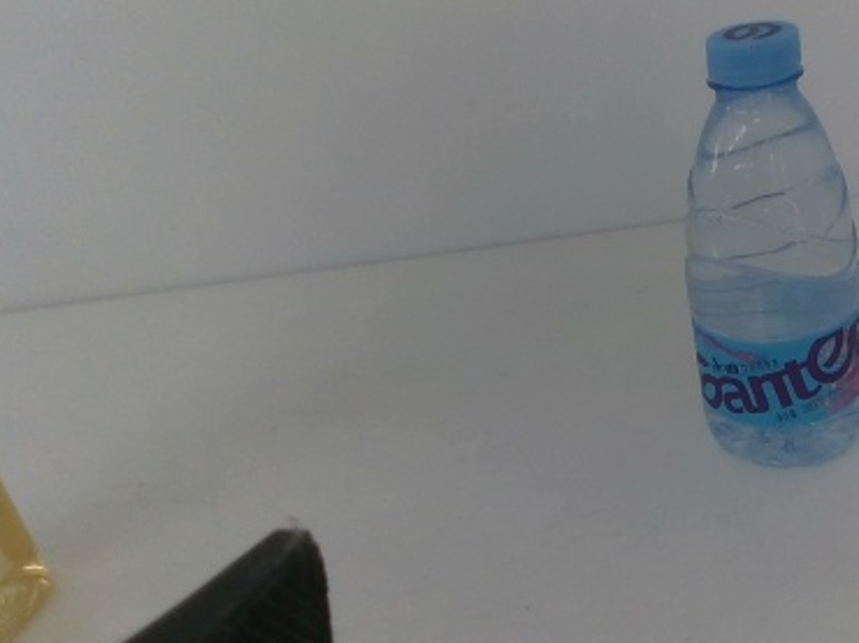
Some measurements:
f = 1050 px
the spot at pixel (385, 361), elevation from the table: 0 inches.
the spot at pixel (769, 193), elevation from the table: 4 inches.
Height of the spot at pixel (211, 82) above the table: 5 inches.
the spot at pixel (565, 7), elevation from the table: 5 inches.
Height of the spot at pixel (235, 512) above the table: 0 inches.
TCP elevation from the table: 7 inches.
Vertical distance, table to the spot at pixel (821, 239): 4 inches.
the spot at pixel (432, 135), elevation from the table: 3 inches.
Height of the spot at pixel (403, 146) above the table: 3 inches.
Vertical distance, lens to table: 10 inches.
